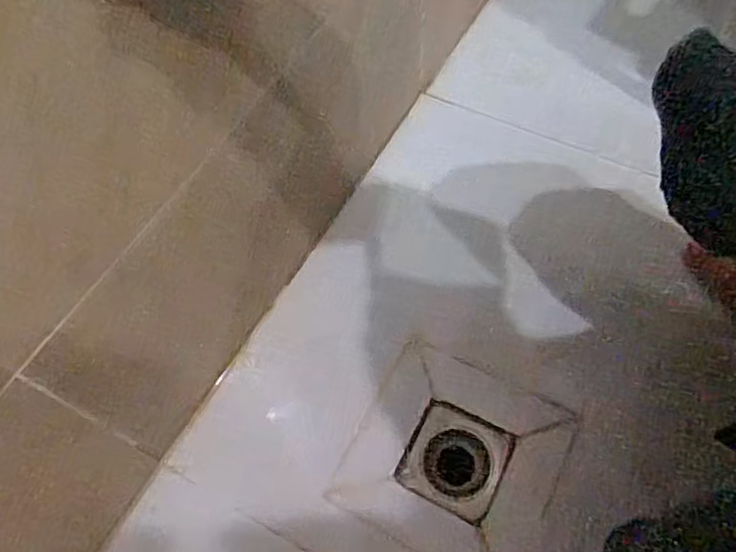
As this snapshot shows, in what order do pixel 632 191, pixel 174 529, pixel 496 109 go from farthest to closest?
pixel 496 109, pixel 632 191, pixel 174 529

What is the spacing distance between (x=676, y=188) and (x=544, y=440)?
0.293 m

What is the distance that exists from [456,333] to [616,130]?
386 millimetres

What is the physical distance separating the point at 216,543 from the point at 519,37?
79.9 centimetres

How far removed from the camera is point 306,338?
69.3 cm

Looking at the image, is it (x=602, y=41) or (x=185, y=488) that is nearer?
(x=185, y=488)

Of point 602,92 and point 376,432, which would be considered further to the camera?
point 602,92

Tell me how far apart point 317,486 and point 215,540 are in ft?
0.374

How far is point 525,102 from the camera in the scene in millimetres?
871

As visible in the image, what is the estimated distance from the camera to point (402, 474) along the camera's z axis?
25.40 inches

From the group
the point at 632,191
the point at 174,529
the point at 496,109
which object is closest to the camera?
the point at 174,529

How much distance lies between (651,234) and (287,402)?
1.552ft

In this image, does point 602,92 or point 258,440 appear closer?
point 258,440

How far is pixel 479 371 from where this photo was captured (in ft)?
2.237

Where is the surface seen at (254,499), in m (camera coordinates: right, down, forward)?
(-0.119, 0.235, 0.630)

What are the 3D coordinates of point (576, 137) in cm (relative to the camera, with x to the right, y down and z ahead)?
(29.0, -19.2, 83.4)

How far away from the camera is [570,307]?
27.69 inches

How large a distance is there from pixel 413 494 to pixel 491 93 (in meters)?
0.569

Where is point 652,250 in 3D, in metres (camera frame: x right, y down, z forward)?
(0.337, -0.030, 0.710)

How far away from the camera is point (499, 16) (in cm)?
91.6

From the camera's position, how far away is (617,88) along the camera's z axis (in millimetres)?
870

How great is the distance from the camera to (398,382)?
680 mm

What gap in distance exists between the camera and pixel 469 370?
2.242 ft
